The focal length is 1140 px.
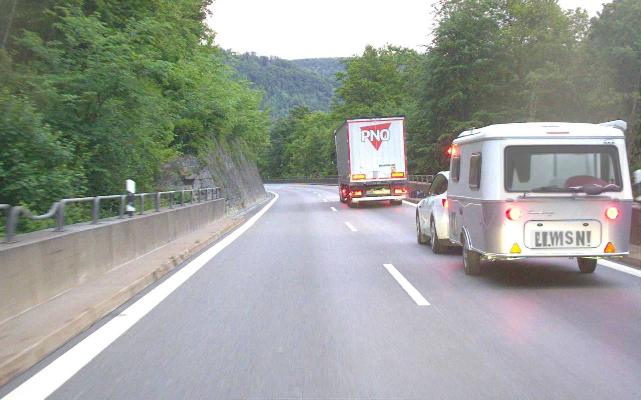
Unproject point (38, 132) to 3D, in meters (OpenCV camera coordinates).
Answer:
(-7.50, -1.69, 30.65)

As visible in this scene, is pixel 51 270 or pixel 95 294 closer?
pixel 51 270

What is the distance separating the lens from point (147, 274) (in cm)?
1647

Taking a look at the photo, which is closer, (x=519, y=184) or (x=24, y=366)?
(x=24, y=366)

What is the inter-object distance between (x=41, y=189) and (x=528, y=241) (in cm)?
1843

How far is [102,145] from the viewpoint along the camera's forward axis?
35.7 meters

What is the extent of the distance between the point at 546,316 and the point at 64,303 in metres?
5.35

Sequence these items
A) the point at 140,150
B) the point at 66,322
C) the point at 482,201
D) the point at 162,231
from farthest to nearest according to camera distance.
the point at 140,150
the point at 162,231
the point at 482,201
the point at 66,322

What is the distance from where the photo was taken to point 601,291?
1467cm

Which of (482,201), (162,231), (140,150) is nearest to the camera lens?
(482,201)

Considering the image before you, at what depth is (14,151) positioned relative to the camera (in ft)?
99.4

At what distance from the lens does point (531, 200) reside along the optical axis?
14.3 meters

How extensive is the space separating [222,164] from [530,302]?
3777cm

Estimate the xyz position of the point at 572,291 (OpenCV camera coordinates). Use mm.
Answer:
(3265, 1226, 14728)

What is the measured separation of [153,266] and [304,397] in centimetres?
1049

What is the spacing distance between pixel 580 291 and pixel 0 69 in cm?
3375

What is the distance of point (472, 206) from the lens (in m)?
17.5

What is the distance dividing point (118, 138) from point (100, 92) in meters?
1.68

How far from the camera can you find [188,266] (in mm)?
19649

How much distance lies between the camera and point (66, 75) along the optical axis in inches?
1627

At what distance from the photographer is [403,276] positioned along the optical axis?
17341mm

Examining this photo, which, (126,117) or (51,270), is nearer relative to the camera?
(51,270)

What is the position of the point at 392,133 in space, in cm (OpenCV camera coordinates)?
(316, -264, 4891)
